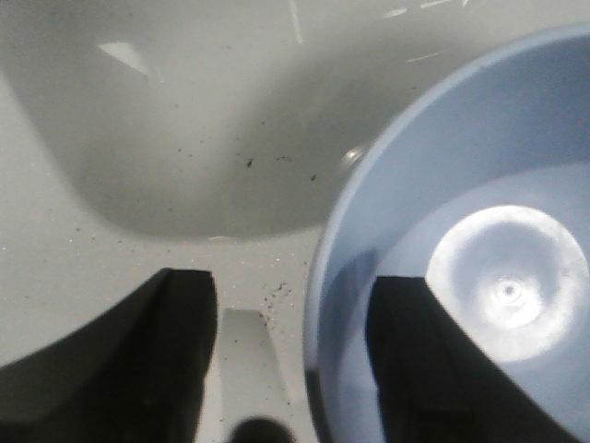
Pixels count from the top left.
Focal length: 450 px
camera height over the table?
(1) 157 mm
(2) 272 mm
1
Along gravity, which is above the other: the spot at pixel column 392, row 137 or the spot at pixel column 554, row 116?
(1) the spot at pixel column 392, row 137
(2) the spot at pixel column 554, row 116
1
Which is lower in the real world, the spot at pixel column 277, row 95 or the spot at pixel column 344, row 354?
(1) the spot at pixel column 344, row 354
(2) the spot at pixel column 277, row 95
2
